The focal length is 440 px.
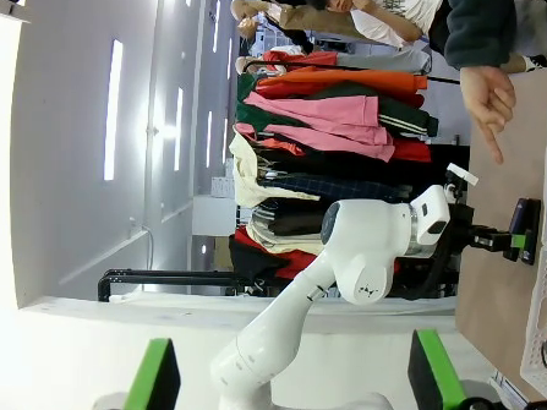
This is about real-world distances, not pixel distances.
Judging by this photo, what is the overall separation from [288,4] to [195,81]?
253.0cm

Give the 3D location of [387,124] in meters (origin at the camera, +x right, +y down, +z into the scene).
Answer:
(0.492, -0.353, 1.865)

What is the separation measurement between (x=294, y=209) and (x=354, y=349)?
0.673 meters

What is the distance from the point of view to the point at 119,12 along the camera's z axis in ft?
9.580

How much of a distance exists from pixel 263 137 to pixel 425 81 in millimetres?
790

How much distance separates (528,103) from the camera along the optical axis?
729mm

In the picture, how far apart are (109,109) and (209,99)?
2.670 meters

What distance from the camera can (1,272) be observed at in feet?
5.803

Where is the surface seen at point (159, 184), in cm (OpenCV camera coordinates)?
(-105.3, -19.5, 401.6)

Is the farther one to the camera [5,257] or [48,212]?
[48,212]

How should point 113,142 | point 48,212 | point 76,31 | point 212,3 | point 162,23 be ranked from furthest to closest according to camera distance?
point 212,3 > point 162,23 > point 113,142 > point 76,31 > point 48,212

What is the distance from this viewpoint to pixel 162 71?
4.033 metres

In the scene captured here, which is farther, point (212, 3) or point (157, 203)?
point (212, 3)

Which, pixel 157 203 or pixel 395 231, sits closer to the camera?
pixel 395 231

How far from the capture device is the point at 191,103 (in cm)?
495.4

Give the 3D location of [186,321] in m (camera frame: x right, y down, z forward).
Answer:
(-0.360, 0.477, 1.766)

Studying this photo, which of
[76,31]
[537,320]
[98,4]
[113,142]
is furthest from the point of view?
[113,142]

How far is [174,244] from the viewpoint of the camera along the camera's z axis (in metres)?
4.511

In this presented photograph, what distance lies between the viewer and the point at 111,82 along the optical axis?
290.0 cm

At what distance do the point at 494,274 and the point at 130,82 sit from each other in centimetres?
310.3

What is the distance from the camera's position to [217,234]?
5.062m

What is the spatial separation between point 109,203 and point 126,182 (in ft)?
1.135

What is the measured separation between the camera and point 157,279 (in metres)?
2.174
